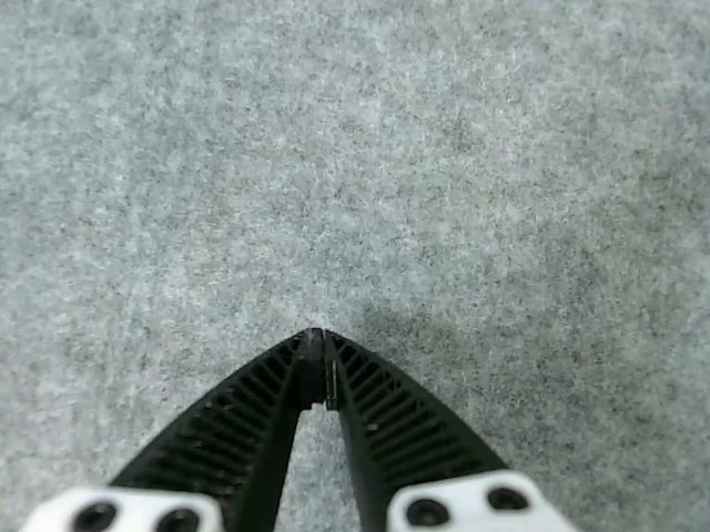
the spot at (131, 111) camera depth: 15.5 centimeters
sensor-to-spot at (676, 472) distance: 12.3 centimeters
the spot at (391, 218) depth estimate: 14.2 centimeters
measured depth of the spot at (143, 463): 8.2 centimeters
